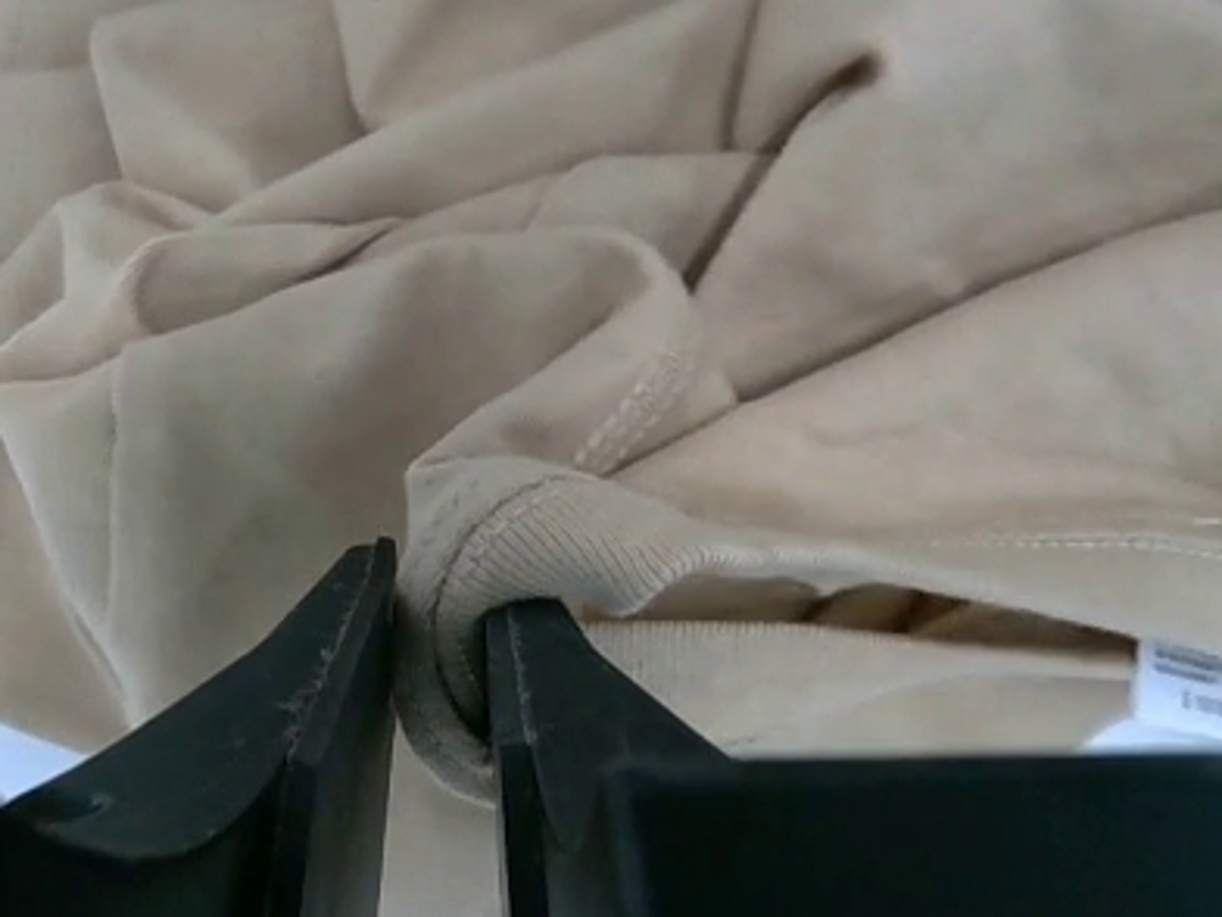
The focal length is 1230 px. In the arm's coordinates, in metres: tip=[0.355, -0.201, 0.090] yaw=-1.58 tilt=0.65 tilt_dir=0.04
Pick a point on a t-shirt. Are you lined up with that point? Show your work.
T-shirt: at (793, 138)
Where the gripper would land if lowered straight down: (439, 574)
Gap right in the image ≈ 0.047 m
Gap up in the image ≈ 0.051 m
Image right, in the arm's axes = (cos(yaw), sin(yaw)) = (cos(-1.58), sin(-1.58)) = (-0.009, -1.000)
Image up, in the arm's axes = (-sin(yaw), cos(yaw)) = (1.000, -0.009)
Move = gap right * image right + gap up * image up = 0.047 * (-0.009, -1.000) + 0.051 * (1.000, -0.009) = (0.051, -0.047) m
New position = tip + move = (0.355, -0.201) + (0.051, -0.047) = (0.406, -0.248) m
Distance to move = sqrt(0.051^2 + (-0.047)^2) = 0.069 m
Lined up (within 0.02 m)? 0.069 >= 0.02, so no
